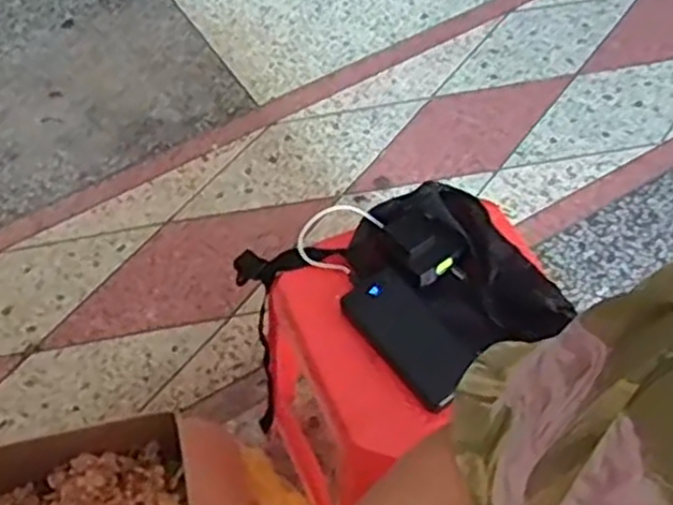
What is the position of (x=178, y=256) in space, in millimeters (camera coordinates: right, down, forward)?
(-301, 8, 1521)

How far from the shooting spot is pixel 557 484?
0.293 m

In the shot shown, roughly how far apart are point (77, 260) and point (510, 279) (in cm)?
97.0

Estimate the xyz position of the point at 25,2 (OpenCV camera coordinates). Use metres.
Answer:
(-0.778, -0.625, 2.009)

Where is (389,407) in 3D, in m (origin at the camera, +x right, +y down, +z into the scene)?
(0.053, 0.158, 0.810)

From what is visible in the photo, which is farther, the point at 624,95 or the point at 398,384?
the point at 624,95

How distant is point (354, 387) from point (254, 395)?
21.83 inches

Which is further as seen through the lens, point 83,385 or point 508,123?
point 508,123

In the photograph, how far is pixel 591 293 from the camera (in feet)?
4.758

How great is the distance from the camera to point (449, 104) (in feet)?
5.702

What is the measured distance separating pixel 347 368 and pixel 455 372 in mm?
113

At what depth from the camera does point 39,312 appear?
1.471 meters

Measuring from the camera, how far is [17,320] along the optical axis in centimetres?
146.7

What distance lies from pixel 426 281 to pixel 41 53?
141.7 centimetres

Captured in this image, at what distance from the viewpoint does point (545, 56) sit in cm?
181.5

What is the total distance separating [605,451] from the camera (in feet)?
0.886

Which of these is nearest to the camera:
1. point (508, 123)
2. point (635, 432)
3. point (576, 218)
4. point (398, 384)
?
point (635, 432)

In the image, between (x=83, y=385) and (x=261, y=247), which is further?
(x=261, y=247)

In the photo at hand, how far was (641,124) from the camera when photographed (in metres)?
1.685

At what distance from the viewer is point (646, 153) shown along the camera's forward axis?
5.330 ft

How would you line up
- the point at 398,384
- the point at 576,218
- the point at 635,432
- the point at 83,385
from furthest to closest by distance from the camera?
the point at 576,218, the point at 83,385, the point at 398,384, the point at 635,432

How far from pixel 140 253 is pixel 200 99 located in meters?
0.425

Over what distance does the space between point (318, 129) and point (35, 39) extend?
763mm
